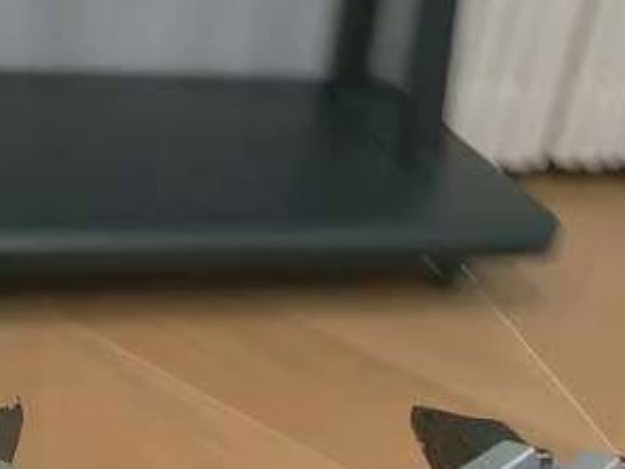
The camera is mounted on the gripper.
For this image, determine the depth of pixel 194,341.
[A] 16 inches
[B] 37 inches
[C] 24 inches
C
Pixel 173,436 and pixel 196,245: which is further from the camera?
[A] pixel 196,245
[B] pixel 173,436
A
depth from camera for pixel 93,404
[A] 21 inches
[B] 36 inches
A
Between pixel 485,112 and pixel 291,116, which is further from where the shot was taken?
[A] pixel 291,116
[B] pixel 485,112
B
